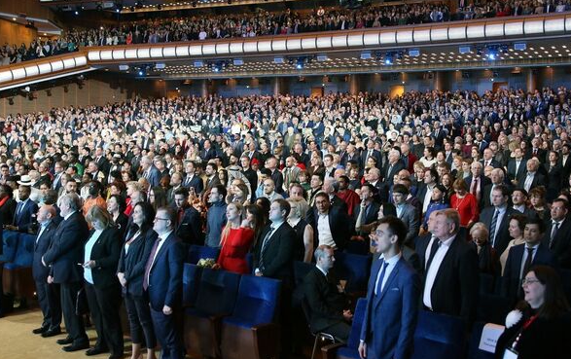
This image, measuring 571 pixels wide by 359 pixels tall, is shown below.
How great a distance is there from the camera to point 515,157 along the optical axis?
9810mm

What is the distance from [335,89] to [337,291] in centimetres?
2657

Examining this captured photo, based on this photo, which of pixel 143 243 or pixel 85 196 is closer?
pixel 143 243

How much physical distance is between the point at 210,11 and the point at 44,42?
343 inches

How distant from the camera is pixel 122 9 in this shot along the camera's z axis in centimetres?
3341

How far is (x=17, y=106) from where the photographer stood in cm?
2949

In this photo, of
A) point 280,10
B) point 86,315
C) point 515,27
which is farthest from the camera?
point 280,10

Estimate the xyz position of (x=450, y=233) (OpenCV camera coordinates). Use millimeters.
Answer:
(1028, 332, 4191)

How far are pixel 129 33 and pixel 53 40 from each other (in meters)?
4.68

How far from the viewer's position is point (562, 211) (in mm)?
5608

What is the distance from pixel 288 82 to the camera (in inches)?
1251

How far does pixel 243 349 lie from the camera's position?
5.05 meters

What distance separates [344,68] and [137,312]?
81.9 feet

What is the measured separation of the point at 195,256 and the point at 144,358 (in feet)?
3.94

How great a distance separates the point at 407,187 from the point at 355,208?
756 millimetres

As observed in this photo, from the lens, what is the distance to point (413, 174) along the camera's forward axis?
1028 centimetres

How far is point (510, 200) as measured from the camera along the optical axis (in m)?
7.83

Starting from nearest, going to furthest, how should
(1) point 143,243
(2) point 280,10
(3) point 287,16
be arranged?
1. (1) point 143,243
2. (3) point 287,16
3. (2) point 280,10

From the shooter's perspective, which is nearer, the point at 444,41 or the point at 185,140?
the point at 185,140

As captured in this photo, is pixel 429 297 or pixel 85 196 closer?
pixel 429 297

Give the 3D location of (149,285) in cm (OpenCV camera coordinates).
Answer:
(-103, 81, 513)

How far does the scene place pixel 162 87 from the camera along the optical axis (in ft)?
115

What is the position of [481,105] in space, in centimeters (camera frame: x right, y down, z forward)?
(542, -204, 1859)
